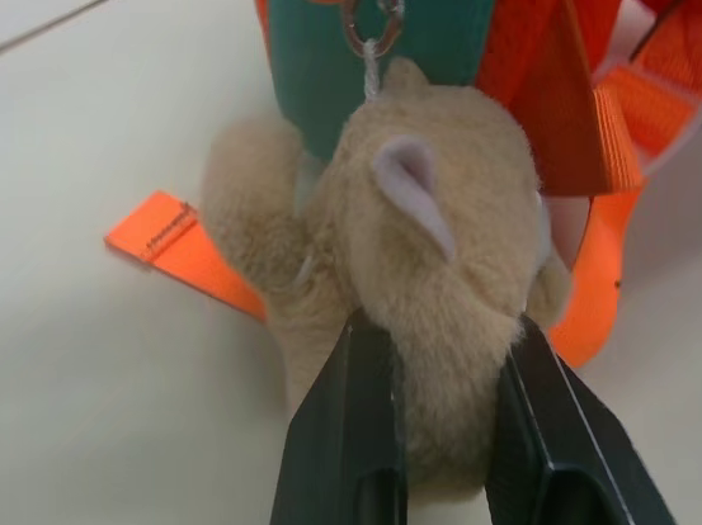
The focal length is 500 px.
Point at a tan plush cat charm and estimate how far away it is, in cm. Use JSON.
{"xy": [411, 265], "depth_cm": 7.4}
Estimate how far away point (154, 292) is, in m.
0.15
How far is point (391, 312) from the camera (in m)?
0.07
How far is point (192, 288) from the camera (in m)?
0.15
